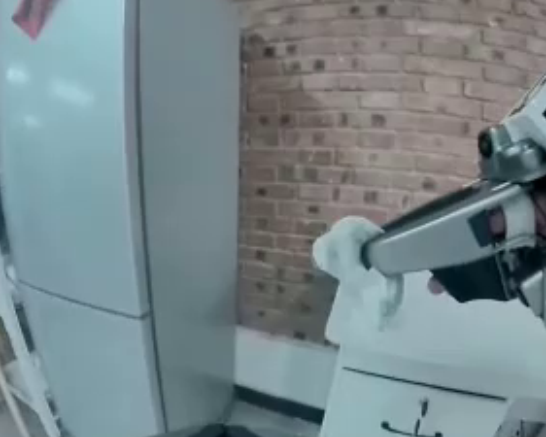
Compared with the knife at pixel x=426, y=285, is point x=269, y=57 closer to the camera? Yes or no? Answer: I can't tell, because I don't see any knife.
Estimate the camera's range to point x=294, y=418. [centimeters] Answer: Approximately 105.7 cm.
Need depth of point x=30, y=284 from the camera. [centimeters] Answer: Around 63.8 cm.
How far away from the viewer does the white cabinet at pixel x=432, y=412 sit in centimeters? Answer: Close to 41.9 cm.
